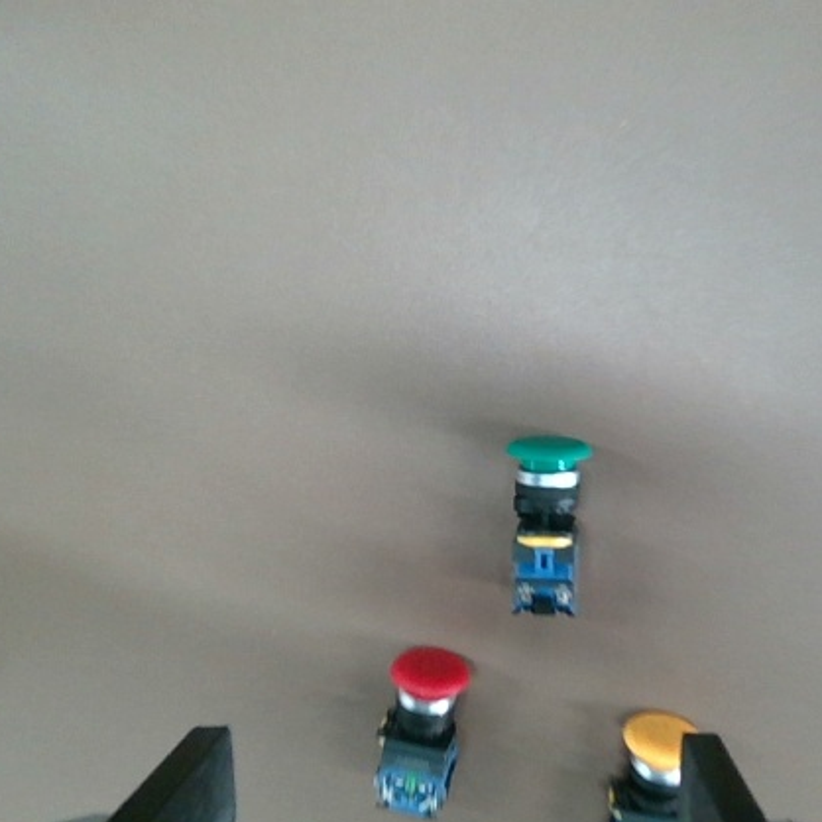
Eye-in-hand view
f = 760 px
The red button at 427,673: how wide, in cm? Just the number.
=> 3.7
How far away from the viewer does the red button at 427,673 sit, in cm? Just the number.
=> 37.0
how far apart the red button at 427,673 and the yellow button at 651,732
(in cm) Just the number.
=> 11.3
